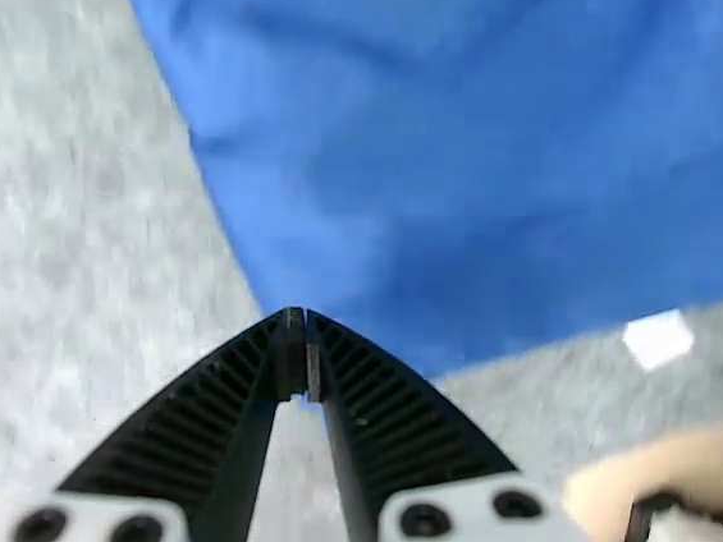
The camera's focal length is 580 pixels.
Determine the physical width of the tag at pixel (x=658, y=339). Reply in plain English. 20 millimeters wide.
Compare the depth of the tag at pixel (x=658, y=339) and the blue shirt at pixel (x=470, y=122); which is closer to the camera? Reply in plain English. That would be the blue shirt.
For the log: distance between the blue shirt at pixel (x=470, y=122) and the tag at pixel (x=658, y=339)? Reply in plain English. The distance is about 99 millimeters.
